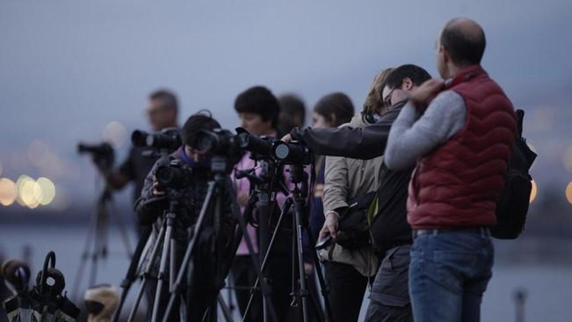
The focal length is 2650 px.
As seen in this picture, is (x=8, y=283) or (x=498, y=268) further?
(x=498, y=268)

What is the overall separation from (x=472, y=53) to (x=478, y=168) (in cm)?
44

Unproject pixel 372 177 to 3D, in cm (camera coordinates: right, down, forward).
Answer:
(41, 8, 1257)

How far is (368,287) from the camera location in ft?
41.2

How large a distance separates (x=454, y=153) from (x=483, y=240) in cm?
36

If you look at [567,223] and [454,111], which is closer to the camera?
[454,111]

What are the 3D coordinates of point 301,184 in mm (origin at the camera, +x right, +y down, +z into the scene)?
(72, 105, 11922)

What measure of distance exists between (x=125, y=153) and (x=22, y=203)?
15.0m

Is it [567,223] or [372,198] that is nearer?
[372,198]

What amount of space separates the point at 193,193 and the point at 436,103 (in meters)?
2.43

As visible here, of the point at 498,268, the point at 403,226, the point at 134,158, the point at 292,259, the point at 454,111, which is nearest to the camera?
the point at 454,111

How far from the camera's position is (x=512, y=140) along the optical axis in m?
9.62

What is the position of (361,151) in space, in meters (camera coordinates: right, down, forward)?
(0.31, -0.04, 10.83)

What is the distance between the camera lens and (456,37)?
947 cm

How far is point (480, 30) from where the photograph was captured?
9516mm

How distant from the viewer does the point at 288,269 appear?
1377cm

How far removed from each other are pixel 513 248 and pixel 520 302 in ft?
48.2

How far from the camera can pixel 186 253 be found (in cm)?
1048

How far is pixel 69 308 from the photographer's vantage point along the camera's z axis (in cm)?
1230

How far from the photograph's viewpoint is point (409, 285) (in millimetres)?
9578

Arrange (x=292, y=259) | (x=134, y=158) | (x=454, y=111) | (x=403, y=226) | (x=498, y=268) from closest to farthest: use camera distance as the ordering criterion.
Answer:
(x=454, y=111) < (x=403, y=226) < (x=292, y=259) < (x=134, y=158) < (x=498, y=268)

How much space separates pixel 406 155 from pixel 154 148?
575 centimetres

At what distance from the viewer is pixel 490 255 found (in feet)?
31.4
